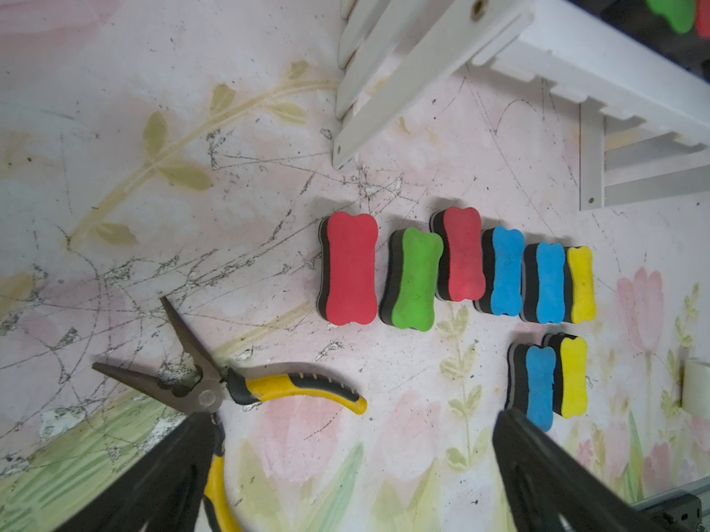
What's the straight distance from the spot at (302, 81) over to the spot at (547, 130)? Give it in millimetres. approx. 259 mm
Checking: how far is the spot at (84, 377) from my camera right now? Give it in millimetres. approx. 163 mm
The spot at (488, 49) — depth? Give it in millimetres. approx. 96 mm
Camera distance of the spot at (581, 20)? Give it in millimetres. approx. 103 mm
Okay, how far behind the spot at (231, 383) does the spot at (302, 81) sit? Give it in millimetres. approx. 31 mm
